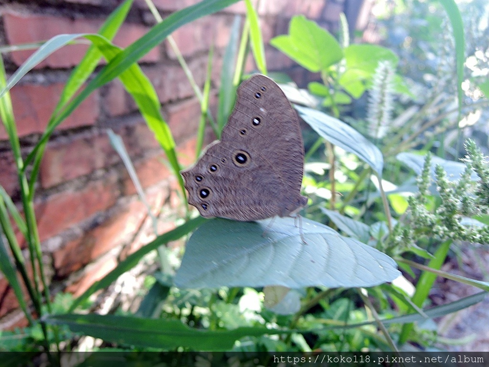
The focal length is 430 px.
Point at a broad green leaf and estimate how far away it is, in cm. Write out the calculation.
Position in the image: (153, 331)
Edge pixels: (43, 319), (282, 333)
Span in pixels = √((282 − 43)² + (333 − 319)²) = 239 px
True span ≈ 8.3 cm
Distance = focal length × true span ÷ span in pixels = 430 × 8.3 ÷ 239 = 14.9 cm
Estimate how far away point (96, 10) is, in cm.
21.0
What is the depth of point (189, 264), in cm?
10.7
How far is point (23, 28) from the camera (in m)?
0.18
